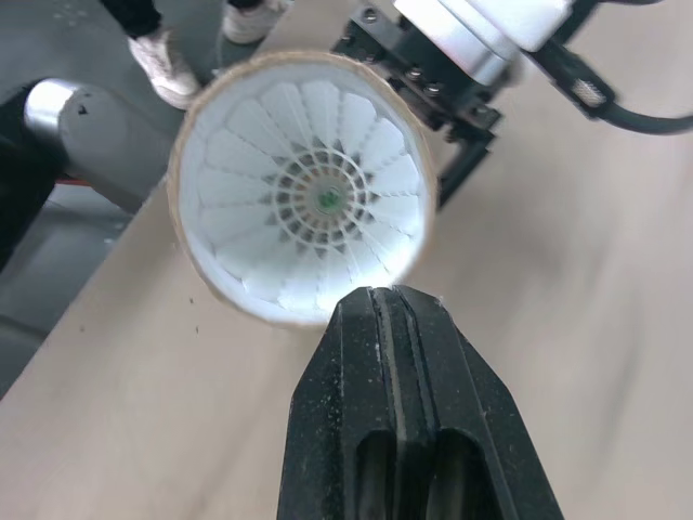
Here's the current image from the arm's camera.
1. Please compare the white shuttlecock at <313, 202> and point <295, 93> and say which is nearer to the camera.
Point <295, 93>
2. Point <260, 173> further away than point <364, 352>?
Yes
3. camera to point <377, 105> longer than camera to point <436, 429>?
Yes
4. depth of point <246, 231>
13.0 cm
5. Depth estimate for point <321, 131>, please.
12.8 cm
